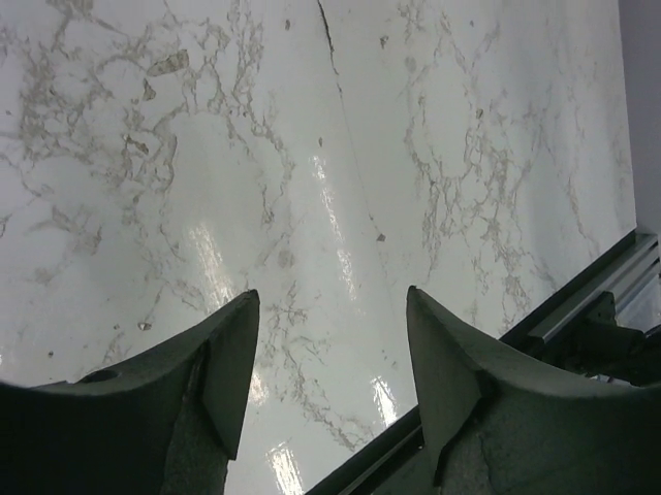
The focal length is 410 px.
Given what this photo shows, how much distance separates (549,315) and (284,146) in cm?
39.7

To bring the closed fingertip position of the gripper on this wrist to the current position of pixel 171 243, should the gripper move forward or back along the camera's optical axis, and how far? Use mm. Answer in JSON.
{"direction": "forward", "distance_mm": 82}

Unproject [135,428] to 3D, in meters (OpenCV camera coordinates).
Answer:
(-0.028, 0.025, 0.056)

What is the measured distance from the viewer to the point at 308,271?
0.28 metres

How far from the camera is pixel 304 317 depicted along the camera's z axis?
0.28 meters

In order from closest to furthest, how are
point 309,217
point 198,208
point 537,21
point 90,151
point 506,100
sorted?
point 90,151 < point 198,208 < point 309,217 < point 506,100 < point 537,21

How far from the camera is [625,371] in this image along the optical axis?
450mm

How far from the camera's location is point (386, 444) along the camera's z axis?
13.42 inches

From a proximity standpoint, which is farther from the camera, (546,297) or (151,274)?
(546,297)

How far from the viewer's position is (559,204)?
483 mm

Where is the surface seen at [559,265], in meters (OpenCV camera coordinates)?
(0.272, 0.020, 0.491)

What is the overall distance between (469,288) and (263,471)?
0.791 ft

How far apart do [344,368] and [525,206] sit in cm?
27.6

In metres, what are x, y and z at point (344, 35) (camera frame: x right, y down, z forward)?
(0.006, -0.155, 0.293)

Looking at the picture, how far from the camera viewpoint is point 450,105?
1.188ft

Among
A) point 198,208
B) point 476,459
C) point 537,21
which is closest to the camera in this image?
point 476,459

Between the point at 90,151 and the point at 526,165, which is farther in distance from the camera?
the point at 526,165

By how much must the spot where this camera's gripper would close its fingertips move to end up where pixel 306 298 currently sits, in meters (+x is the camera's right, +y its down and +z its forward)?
(-0.019, 0.016, 0.135)

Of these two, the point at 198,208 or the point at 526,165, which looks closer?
the point at 198,208

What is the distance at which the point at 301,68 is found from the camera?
0.27m

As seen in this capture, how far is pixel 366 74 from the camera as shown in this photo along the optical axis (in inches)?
12.03

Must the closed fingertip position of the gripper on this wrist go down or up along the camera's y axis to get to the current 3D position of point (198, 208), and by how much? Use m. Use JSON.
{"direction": "up", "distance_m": 0.042}

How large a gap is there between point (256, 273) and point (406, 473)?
0.751 feet

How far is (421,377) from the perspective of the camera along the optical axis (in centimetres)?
12.0

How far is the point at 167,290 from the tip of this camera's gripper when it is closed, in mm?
125

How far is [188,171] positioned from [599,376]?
57.5 centimetres

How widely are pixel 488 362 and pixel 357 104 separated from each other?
25.8cm
